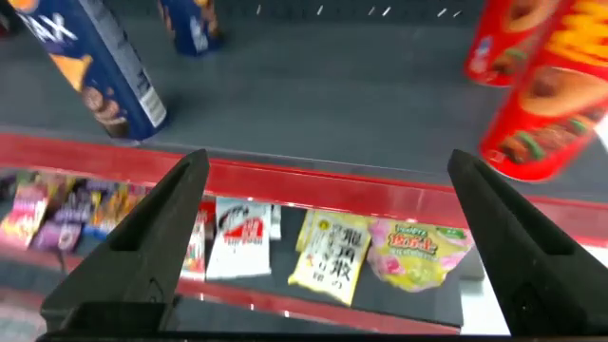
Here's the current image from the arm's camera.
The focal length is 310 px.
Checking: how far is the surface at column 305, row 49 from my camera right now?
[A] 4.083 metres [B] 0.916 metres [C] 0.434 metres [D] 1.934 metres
C

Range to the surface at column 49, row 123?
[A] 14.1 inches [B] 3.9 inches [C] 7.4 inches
A

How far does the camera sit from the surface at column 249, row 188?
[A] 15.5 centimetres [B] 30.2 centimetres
B

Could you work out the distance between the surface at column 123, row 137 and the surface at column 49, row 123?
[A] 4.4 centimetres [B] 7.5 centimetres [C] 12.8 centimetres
C

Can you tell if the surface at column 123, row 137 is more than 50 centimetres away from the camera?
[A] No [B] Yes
A

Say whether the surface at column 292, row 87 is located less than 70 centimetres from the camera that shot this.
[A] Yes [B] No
A

